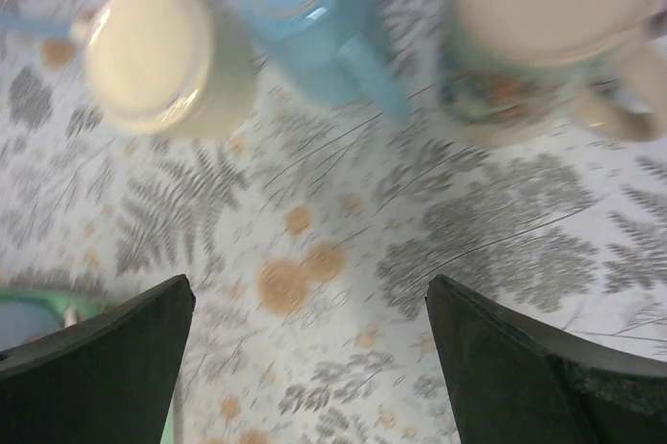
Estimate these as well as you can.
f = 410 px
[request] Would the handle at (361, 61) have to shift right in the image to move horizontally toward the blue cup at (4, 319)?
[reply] no
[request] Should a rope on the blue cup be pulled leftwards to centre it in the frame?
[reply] no
